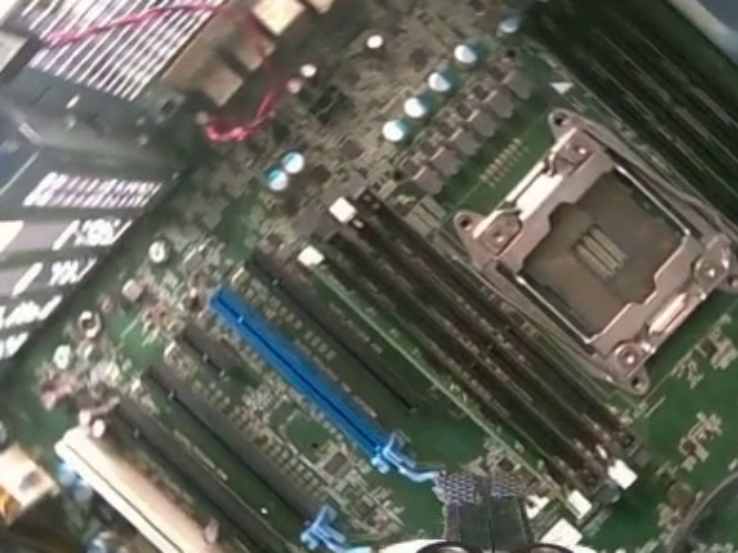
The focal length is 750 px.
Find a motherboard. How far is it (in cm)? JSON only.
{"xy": [506, 232], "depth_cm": 29.5}
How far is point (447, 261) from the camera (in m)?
0.30
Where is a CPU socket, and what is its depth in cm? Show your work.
Pixel: (603, 249)
Edges: (527, 177), (683, 322)
Span in pixels = √((683 − 527)² + (322 − 177)²) = 213 px
Real span ≈ 8.4 cm
Distance from the camera = focal length × real span ÷ span in pixels = 750 × 8.4 ÷ 213 = 29.6 cm
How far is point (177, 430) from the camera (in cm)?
30.6
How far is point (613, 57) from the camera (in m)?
0.30
